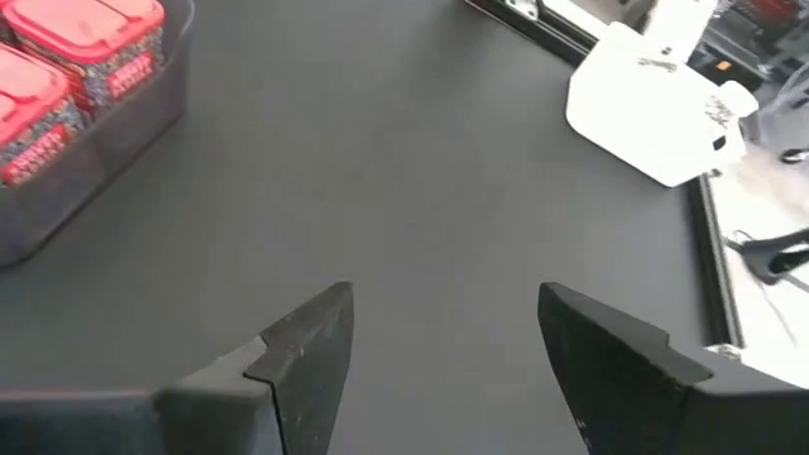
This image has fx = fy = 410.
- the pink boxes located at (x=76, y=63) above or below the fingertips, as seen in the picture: Above.
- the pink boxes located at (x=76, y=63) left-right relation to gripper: Left.
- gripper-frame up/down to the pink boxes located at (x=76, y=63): Up 6.2 cm.
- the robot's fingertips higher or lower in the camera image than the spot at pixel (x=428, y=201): Lower.
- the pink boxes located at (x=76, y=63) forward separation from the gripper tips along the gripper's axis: 13.5 cm.
